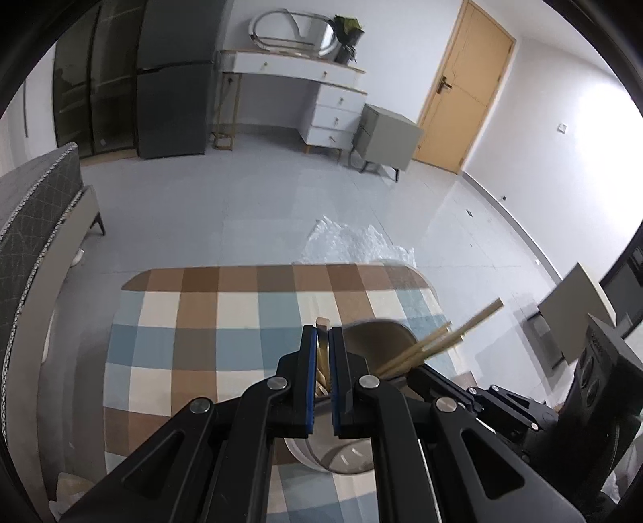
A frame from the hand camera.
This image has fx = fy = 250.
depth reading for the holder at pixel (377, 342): 0.19m
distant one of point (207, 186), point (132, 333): Point (207, 186)
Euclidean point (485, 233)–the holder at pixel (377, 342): 2.00m
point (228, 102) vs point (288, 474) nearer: Point (288, 474)
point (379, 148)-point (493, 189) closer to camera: Point (379, 148)
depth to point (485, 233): 1.67m
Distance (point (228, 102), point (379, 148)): 1.21m
